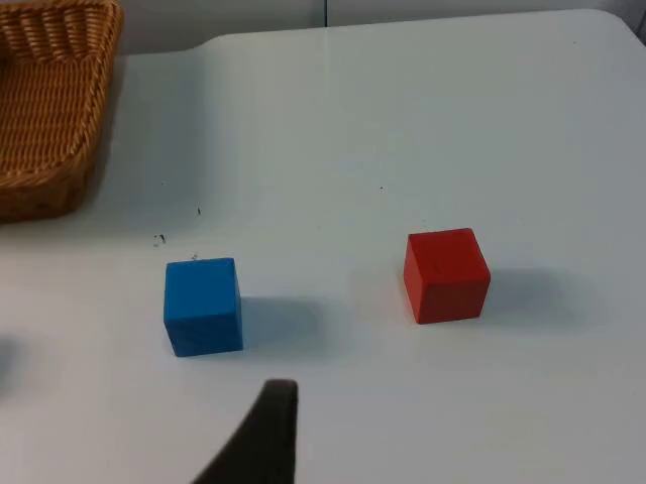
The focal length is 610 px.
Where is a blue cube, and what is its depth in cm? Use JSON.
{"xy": [203, 307], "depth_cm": 42.3}
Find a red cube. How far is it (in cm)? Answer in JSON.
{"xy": [446, 274], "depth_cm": 43.5}
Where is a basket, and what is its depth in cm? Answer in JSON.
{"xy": [51, 102], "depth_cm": 65.6}
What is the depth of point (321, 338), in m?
0.465
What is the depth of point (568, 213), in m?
0.550
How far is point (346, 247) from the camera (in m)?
0.525
